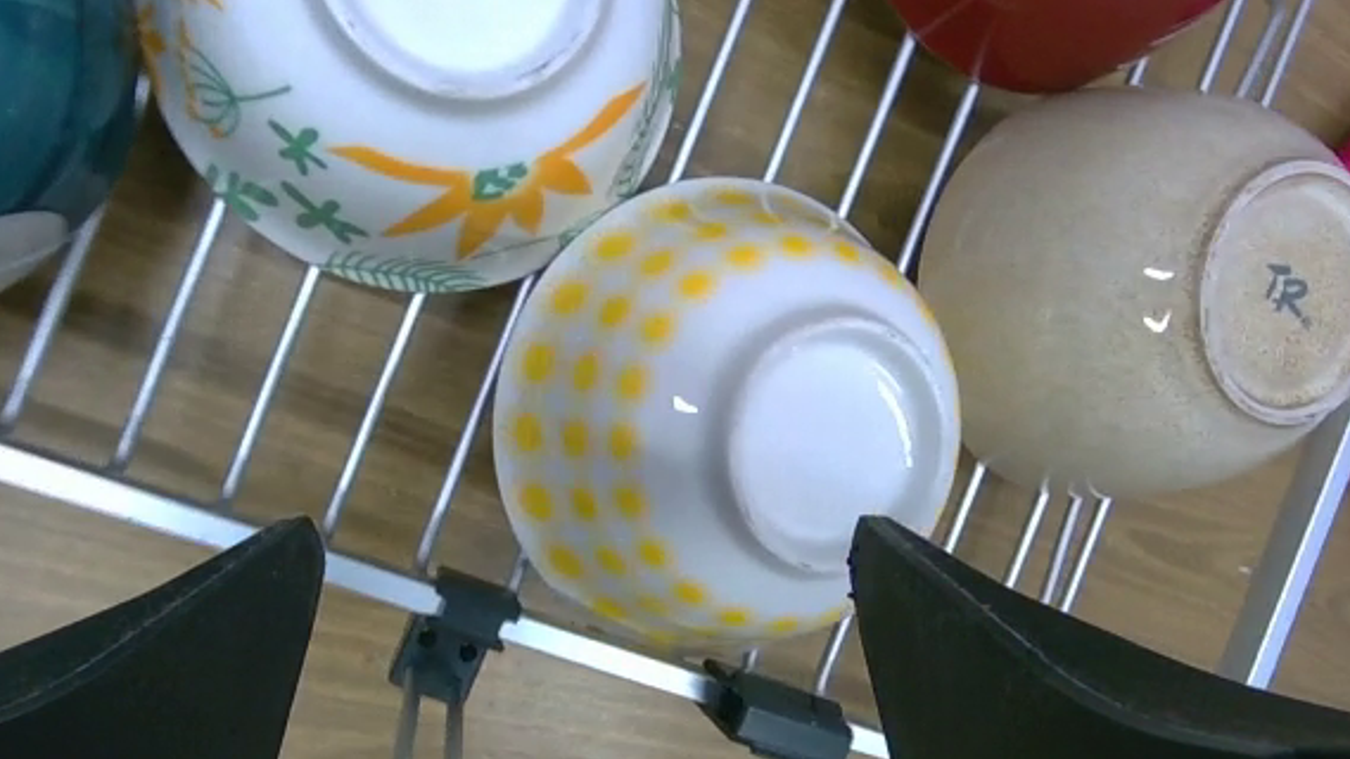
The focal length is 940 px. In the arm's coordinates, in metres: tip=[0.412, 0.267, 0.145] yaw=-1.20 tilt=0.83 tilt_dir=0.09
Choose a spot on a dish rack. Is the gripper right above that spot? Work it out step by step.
Dish rack: at (788, 722)
Where the gripper would land: (504, 480)
Gap right in the image ≈ 0.059 m
Gap up in the image ≈ -0.055 m
Image right, in the arm's axes = (cos(yaw), sin(yaw)) = (cos(-1.20), sin(-1.20)) = (0.362, -0.932)
Image up, in the arm's axes = (-sin(yaw), cos(yaw)) = (0.932, 0.362)
Move = gap right · image right + gap up · image up = 0.059 · (0.362, -0.932) + (-0.055) · (0.932, 0.362) = (-0.030, -0.075) m
Goal = tip + move = (0.412, 0.267) + (-0.030, -0.075) = (0.382, 0.192) m
Distance to move = √((-0.030)² + (-0.075)²) = 0.081 m
Lined up (within 0.02 m)? 0.081 ≥ 0.02, so no
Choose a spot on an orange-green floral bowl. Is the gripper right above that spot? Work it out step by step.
Orange-green floral bowl: at (414, 43)
Where the gripper would land: (504, 480)
Gap right in the image ≈ -0.022 m
Gap up in the image ≈ 0.084 m
Image right, in the arm's axes = (cos(yaw), sin(yaw)) = (cos(-1.20), sin(-1.20)) = (0.362, -0.932)
Image up, in the arm's axes = (-sin(yaw), cos(yaw)) = (0.932, 0.362)
Move = gap right · image right + gap up · image up = -0.022 · (0.362, -0.932) + 0.084 · (0.932, 0.362) = (0.070, 0.051) m
Goal = tip + move = (0.412, 0.267) + (0.070, 0.051) = (0.482, 0.318) m
Distance to move = √(0.070² + 0.051²) = 0.087 m
Lined up (within 0.02 m)? 0.087 ≥ 0.02, so no
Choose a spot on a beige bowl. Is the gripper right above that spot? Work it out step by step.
Beige bowl: at (1147, 264)
Where the gripper would land: (504, 480)
Gap right in the image ≈ 0.137 m
Gap up in the image ≈ 0.048 m
Image right, in the arm's axes = (cos(yaw), sin(yaw)) = (cos(-1.20), sin(-1.20)) = (0.362, -0.932)
Image up, in the arm's axes = (-sin(yaw), cos(yaw)) = (0.932, 0.362)
Move = gap right · image right + gap up · image up = 0.137 · (0.362, -0.932) + 0.048 · (0.932, 0.362) = (0.094, -0.110) m
Goal = tip + move = (0.412, 0.267) + (0.094, -0.110) = (0.506, 0.157) m
Distance to move = √(0.094² + (-0.110)²) = 0.145 m
Lined up (within 0.02 m)? 0.145 ≥ 0.02, so no
